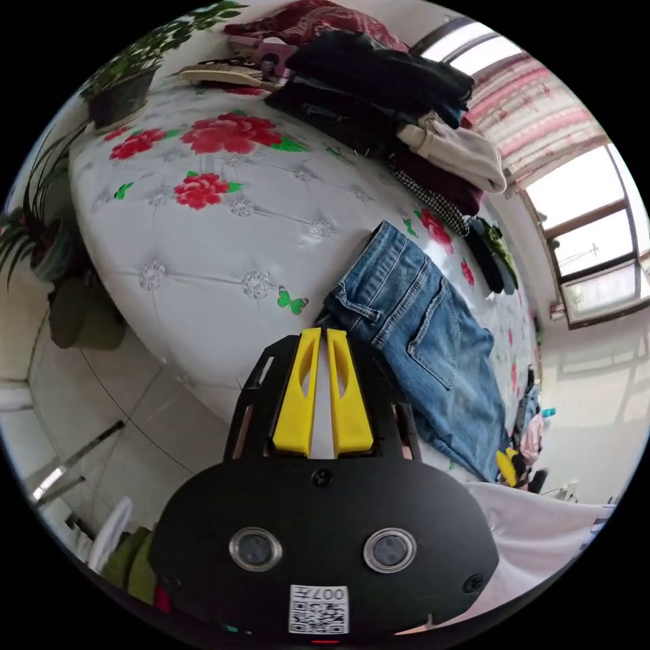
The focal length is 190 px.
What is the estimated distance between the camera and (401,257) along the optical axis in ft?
0.772

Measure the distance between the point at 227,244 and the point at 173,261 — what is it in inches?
2.41

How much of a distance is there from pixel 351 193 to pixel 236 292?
0.870 ft

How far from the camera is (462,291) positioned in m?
0.396

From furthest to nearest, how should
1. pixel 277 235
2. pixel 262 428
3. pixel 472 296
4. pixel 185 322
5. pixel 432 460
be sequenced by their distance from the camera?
pixel 472 296 > pixel 432 460 > pixel 277 235 > pixel 185 322 > pixel 262 428

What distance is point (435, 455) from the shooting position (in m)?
0.266

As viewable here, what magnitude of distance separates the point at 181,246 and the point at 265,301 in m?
0.114

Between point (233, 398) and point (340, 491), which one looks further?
point (233, 398)

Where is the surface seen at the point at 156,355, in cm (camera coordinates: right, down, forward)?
(-17.4, 2.5, 14.6)

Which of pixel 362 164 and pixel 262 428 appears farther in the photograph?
pixel 362 164

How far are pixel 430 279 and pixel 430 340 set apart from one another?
0.296ft

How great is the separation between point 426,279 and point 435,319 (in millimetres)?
57

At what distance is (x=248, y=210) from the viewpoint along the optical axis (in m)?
0.199

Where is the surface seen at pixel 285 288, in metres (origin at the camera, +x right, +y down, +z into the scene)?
(-0.046, -0.046, 0.203)

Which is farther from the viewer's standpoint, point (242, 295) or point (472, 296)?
point (472, 296)

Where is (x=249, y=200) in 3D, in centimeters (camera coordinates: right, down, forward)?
(-10.1, -16.8, 20.2)

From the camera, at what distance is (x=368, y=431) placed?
0.212ft

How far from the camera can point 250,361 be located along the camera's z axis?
173 mm

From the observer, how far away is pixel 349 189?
0.283m

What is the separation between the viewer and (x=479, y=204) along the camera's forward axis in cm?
30.2

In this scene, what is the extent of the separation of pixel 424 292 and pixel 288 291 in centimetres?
17.7

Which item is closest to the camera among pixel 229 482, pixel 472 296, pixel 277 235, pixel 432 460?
pixel 229 482

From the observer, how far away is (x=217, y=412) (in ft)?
0.529
